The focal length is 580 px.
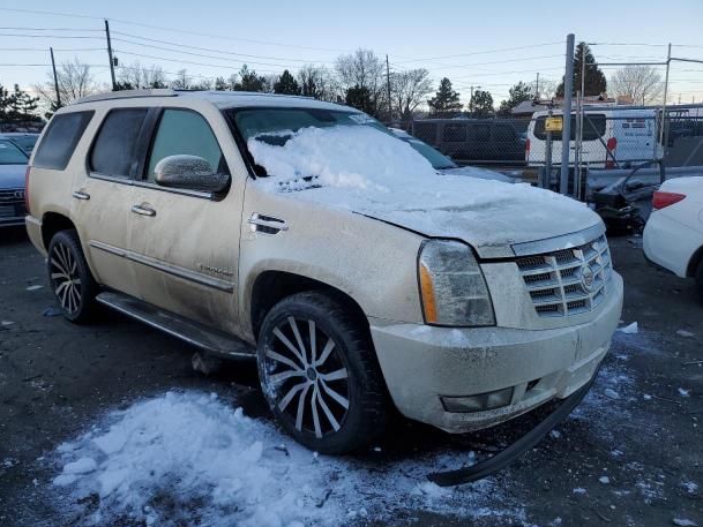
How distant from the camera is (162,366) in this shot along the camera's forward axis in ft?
13.6

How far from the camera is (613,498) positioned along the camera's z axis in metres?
2.63

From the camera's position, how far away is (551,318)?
2525 millimetres

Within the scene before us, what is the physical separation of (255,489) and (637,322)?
392cm

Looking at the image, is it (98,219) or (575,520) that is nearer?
(575,520)

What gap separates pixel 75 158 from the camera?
4.56m

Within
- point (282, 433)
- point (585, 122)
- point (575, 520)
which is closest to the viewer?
point (575, 520)

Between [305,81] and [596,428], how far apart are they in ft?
190

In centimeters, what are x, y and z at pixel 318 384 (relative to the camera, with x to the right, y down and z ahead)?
(-17, 60, 286)

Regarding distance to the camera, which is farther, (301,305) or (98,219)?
(98,219)

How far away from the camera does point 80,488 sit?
2695mm

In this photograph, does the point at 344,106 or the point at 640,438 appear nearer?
the point at 640,438

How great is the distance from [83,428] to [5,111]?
78.0 m

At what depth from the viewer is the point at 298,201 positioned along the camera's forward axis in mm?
2910

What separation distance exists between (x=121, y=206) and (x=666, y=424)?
3.70 m

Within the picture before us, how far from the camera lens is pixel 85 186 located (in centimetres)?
435

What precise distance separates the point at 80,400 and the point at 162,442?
92 centimetres

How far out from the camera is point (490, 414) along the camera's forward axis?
2482mm

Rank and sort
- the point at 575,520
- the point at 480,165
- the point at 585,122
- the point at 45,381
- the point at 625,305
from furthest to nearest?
the point at 480,165, the point at 585,122, the point at 625,305, the point at 45,381, the point at 575,520

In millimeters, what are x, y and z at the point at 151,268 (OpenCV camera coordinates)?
(-1300, 30, 3739)

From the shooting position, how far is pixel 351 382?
8.65 ft

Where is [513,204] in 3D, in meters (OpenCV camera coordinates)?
(0.83, -0.30, 2.96)

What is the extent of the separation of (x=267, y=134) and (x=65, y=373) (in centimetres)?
224
